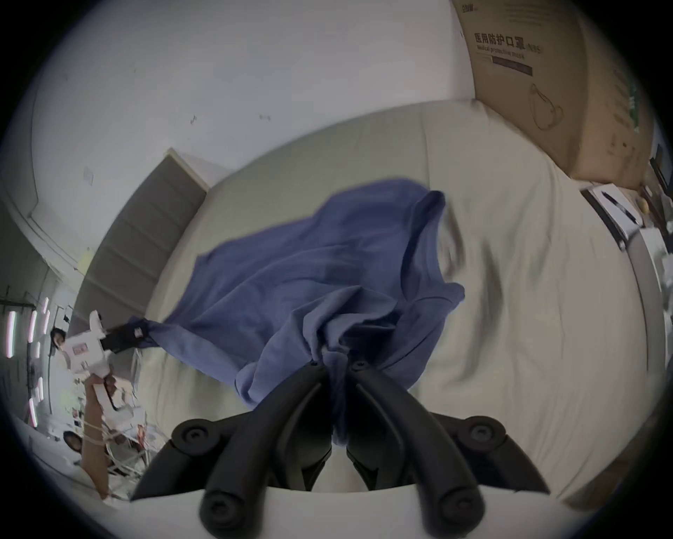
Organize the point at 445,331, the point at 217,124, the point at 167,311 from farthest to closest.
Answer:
the point at 217,124 → the point at 167,311 → the point at 445,331

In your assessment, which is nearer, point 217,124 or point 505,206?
point 505,206

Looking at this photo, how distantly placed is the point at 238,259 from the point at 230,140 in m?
0.802

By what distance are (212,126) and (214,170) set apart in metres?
0.287

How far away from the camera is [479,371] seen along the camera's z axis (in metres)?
0.164

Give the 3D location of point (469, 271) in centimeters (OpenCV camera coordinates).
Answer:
(17.2, 0.2, 22.2)

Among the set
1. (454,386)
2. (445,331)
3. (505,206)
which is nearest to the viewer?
(454,386)

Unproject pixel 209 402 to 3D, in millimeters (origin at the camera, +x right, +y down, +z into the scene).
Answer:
(-239, 250, 271)

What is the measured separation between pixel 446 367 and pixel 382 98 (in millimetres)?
922

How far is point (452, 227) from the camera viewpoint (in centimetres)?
26.0

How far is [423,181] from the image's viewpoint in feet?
1.080

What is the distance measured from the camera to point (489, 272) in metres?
0.209

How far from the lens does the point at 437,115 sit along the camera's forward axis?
1.478 ft

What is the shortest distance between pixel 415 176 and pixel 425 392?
0.363m

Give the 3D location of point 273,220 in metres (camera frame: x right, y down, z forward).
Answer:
(-0.150, -0.119, 0.454)

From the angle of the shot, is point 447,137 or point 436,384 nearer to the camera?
point 436,384

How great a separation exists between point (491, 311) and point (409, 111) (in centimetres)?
69.0

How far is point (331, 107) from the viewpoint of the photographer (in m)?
0.662

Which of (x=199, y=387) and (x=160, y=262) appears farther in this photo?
(x=160, y=262)

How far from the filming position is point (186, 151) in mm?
782

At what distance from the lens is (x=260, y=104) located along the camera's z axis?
0.635 metres

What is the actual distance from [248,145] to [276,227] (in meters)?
0.742

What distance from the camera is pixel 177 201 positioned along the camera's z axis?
807 millimetres
